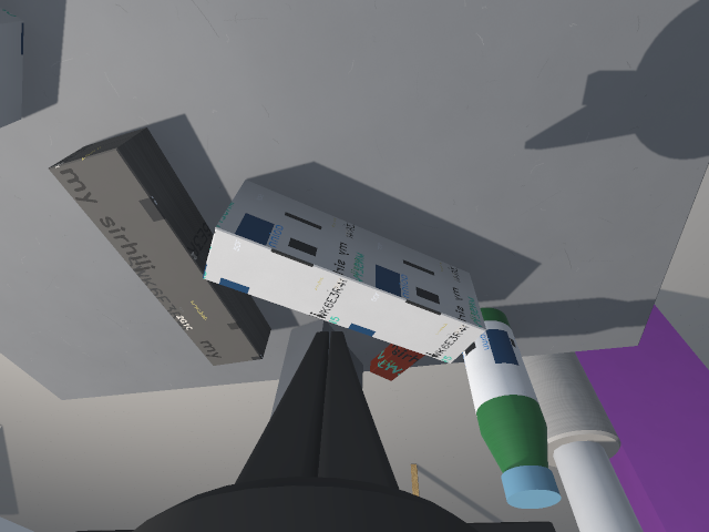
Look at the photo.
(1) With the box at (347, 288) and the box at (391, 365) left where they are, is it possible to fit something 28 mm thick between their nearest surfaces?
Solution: yes
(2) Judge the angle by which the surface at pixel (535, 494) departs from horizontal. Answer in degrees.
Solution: 1
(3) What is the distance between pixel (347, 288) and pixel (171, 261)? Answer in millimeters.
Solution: 123
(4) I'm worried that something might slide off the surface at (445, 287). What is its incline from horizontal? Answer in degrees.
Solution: 90
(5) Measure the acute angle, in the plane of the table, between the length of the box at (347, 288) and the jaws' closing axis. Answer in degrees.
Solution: 26
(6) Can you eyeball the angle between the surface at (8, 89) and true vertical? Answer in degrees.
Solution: 0
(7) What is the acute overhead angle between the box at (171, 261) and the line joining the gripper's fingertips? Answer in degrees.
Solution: 75
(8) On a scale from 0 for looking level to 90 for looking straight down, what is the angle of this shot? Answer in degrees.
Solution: 51
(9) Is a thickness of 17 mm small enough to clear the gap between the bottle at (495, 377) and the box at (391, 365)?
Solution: yes
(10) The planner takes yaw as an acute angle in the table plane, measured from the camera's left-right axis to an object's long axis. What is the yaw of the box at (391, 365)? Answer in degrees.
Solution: 57
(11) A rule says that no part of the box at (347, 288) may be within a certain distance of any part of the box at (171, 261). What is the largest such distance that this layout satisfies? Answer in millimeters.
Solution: 17
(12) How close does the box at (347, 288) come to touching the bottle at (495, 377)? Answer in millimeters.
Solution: 24
